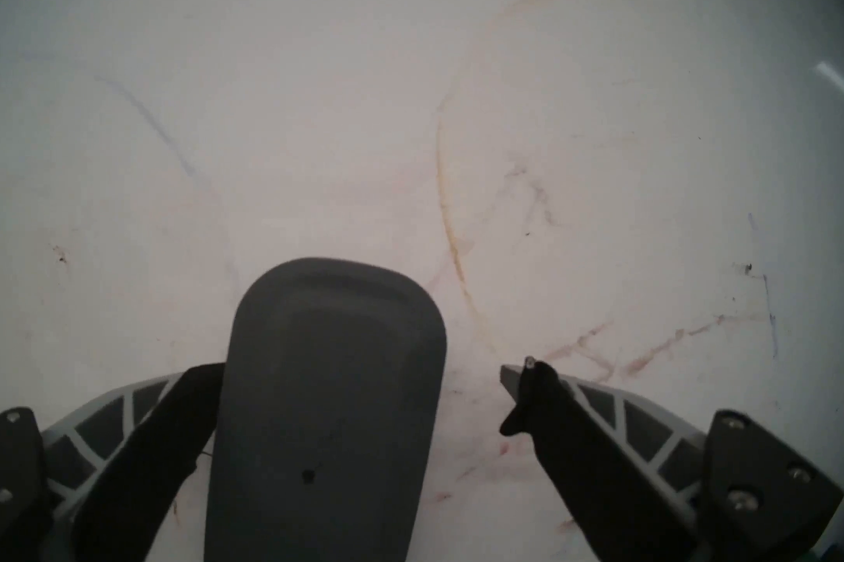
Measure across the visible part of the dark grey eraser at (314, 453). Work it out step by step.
Actual size ≈ 5.8 cm
Endpoints: (215, 436), (424, 473)
Apparent size = √((424 − 215)² + (473 − 436)²) = 212 px
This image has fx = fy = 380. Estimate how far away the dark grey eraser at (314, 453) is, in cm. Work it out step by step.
Distance = focal length × actual size / apparent size = 380 × 5.8 / 212 = 10.4 cm
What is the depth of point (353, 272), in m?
0.10
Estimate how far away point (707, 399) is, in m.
0.14
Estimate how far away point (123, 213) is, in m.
0.12
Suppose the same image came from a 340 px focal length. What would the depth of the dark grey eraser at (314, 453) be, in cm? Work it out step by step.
Distance = focal length × actual size / apparent size = 340 × 5.8 / 212 = 9.3 cm
